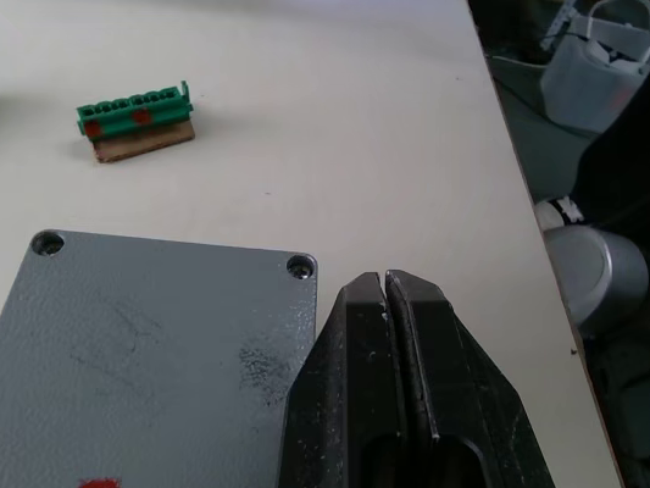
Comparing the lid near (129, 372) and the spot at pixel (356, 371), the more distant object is the lid near (129, 372).
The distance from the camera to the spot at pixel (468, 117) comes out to 267 millimeters.
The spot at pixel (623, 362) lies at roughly 315 millimeters from the camera.
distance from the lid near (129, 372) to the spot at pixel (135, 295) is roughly 19 millimeters
